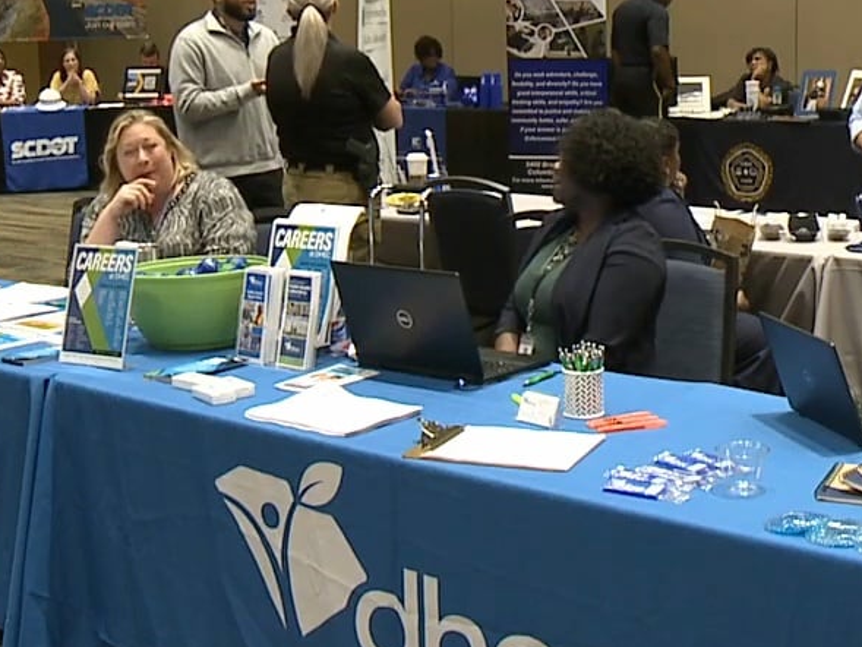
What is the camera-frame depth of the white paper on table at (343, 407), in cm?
259.6
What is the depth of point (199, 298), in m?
3.143
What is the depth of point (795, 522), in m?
1.973
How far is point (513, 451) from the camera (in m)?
2.363
